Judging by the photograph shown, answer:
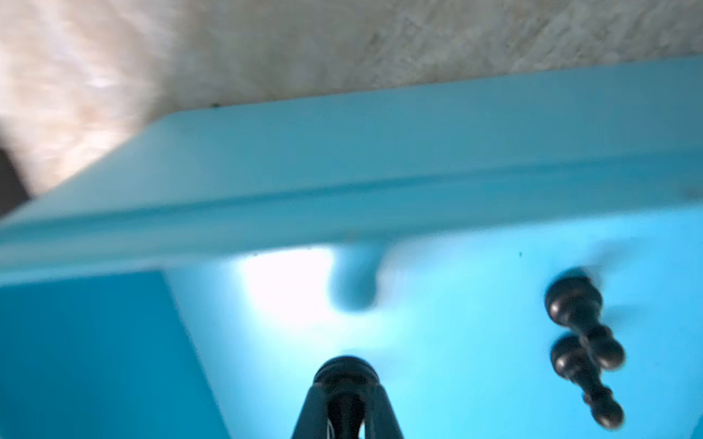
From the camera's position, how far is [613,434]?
0.488 feet

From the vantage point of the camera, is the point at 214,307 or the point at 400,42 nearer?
the point at 400,42

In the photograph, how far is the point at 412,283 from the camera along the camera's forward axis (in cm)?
11.6

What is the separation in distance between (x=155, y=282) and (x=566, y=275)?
0.125 m

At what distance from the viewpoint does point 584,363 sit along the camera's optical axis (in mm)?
120

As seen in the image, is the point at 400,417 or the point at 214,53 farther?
the point at 400,417

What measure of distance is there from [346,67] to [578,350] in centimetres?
11.1

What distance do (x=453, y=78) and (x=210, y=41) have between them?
60 mm

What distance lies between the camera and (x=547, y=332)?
125mm

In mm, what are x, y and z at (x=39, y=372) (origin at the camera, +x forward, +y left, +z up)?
(69, 59, -27)

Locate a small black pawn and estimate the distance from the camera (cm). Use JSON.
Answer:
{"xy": [344, 366], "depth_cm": 10.3}

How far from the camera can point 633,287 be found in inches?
4.50

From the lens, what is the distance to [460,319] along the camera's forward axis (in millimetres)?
123

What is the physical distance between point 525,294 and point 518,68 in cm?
6.5

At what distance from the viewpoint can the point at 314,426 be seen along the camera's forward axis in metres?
0.079

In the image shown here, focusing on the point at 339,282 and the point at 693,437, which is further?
the point at 693,437

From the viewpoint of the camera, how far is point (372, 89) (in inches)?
3.53

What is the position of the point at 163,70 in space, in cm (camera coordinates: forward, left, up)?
(8.8, 4.7, 3.5)
